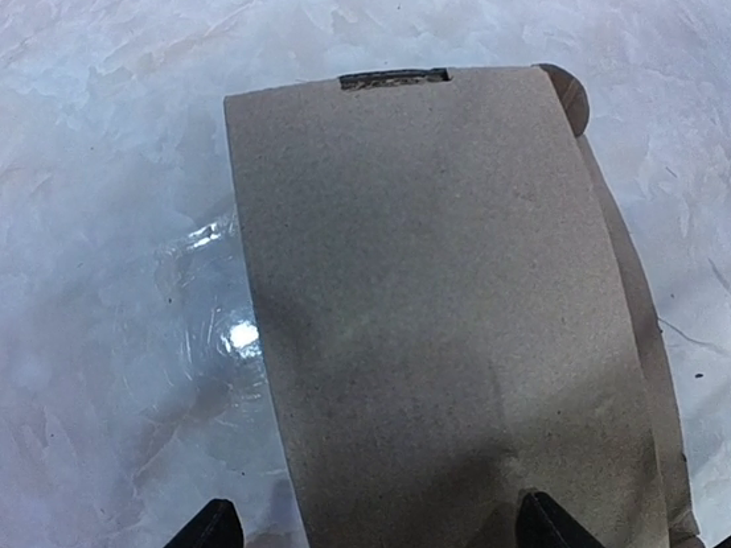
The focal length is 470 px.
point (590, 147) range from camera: 7 in.
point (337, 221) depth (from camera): 4 in.
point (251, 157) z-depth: 4 in.
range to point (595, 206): 4 in.
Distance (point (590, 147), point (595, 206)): 3 in.
